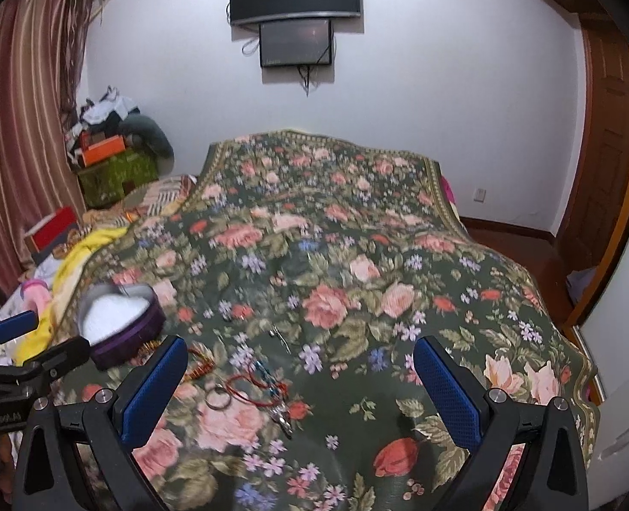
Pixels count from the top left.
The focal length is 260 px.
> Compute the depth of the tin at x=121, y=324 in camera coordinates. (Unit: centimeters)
About 19.9 centimeters
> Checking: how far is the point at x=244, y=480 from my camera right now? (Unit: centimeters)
About 12.0 centimeters
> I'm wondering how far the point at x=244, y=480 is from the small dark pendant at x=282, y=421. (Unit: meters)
About 0.058 meters
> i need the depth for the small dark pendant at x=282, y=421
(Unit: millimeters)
About 170 millimeters
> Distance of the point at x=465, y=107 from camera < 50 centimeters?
Nope
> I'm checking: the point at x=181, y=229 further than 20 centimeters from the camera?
Yep
